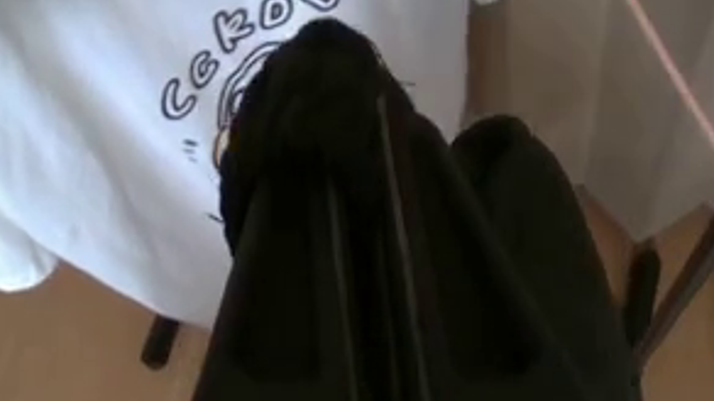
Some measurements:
1. From the surface at (x=619, y=206), how far is the surface at (x=385, y=13), in millimeters?
about 758 mm
2. From the camera's point of view, which is nearer: the surface at (x=84, y=394) or the surface at (x=385, y=13)?
the surface at (x=385, y=13)
3. How long would a straight line from the surface at (x=182, y=140) to the surface at (x=84, y=394) be, in millimeters?
about 914 mm
4. What distance separates the surface at (x=172, y=189) from the camera, in millimeters?
about 672 mm
5. How far into the scene is the surface at (x=182, y=140), counting from the camera, in millimeters?
about 631 mm
6. Of the two, the surface at (x=23, y=394) and the surface at (x=174, y=299), which one is farther back?
the surface at (x=23, y=394)
7. Given 880 mm, is the surface at (x=619, y=206) nearer the camera than that?
no
